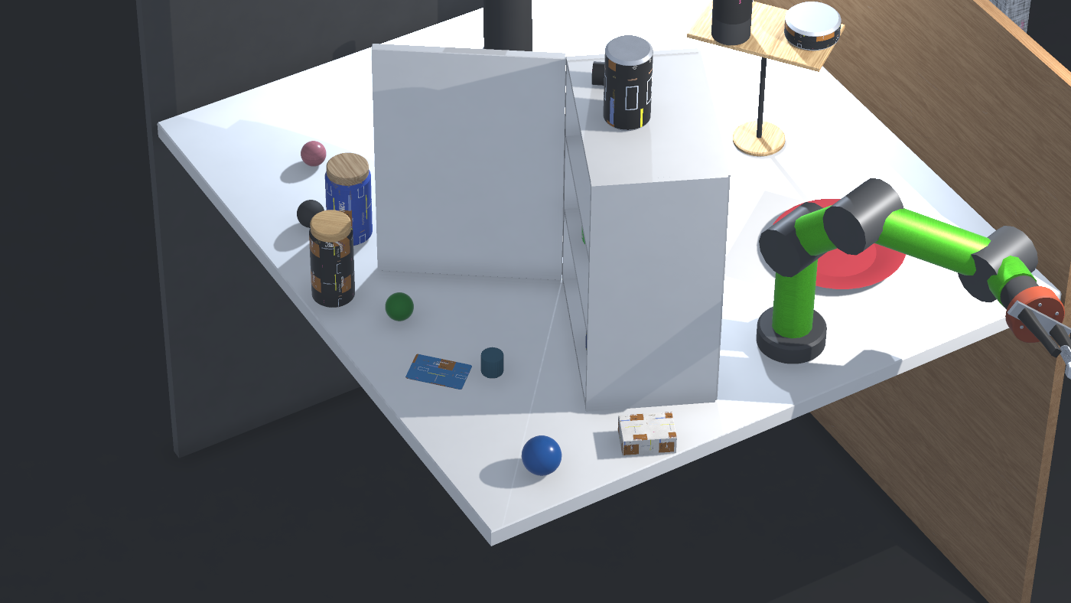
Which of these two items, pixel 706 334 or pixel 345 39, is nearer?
pixel 706 334

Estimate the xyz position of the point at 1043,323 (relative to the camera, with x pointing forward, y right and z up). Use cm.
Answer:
(482.6, 69.6, -3.0)

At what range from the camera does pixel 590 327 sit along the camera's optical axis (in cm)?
495.2

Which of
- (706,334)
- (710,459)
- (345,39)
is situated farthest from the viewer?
(710,459)

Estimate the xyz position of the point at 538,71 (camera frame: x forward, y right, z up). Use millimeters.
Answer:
(5006, 4, 327)

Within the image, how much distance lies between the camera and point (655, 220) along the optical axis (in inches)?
190.21

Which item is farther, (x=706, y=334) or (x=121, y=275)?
(x=121, y=275)

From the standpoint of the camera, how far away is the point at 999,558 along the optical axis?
18.732 ft

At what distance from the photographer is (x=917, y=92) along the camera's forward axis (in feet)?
17.81

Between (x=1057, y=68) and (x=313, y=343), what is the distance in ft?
5.05

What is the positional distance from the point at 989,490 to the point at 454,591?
0.89 meters

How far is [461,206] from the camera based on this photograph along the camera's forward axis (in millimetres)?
5184

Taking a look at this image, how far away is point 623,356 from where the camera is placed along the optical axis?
499.7 cm

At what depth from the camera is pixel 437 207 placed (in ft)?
17.02

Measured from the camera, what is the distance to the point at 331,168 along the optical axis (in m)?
5.25

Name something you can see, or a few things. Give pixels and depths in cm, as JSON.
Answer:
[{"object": "jar", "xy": [350, 192], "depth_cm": 524.7}, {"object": "cap", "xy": [492, 363], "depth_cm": 508.9}]

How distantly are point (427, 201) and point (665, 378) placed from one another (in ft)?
1.50

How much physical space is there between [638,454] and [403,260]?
1.701 ft
